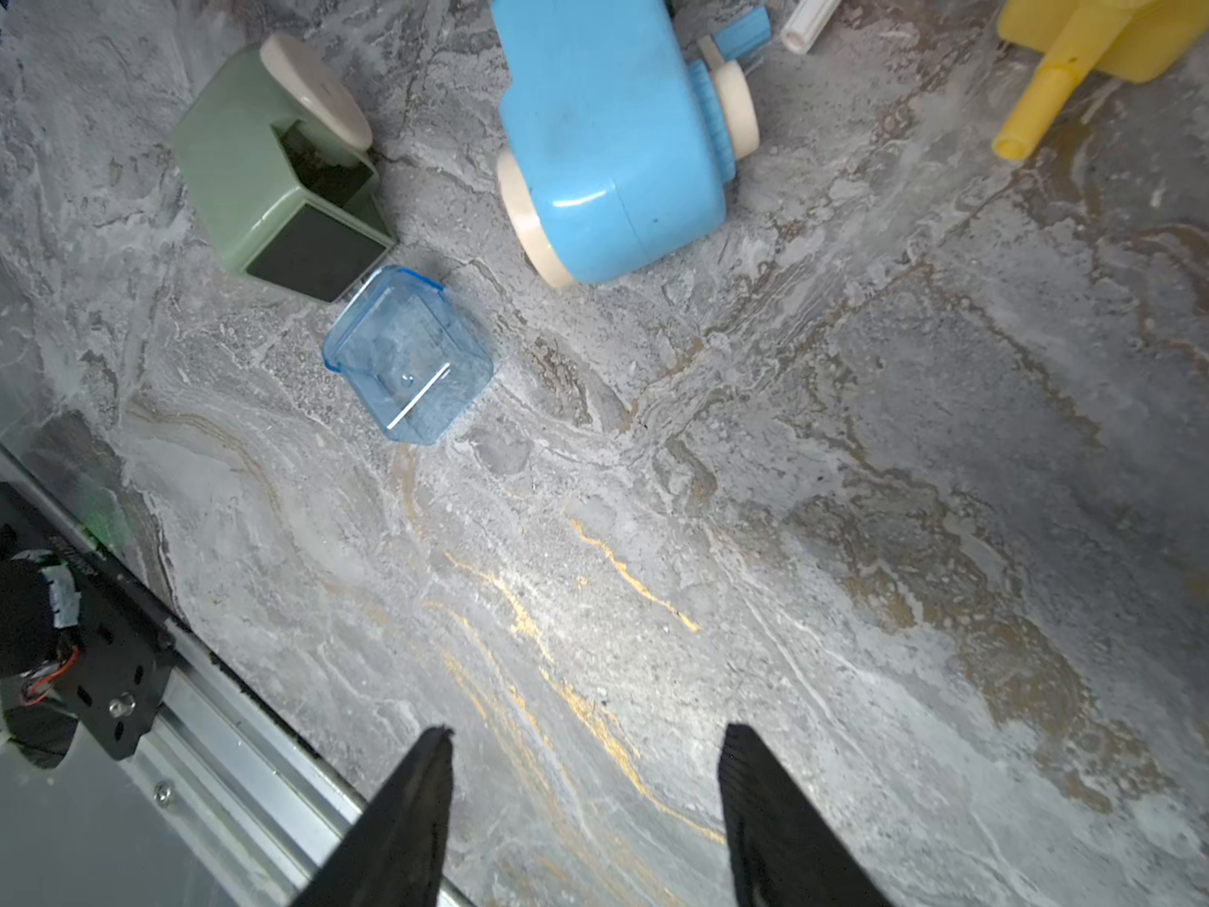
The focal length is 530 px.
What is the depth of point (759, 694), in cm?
19.0
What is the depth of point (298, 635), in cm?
26.2
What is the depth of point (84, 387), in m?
0.32
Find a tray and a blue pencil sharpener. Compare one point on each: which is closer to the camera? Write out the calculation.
Tray: pixel (410, 356), depth ≈ 24.3 cm
Blue pencil sharpener: pixel (611, 138), depth ≈ 15.6 cm
Comparison: 15.6 < 24.3
Closer to the camera: blue pencil sharpener
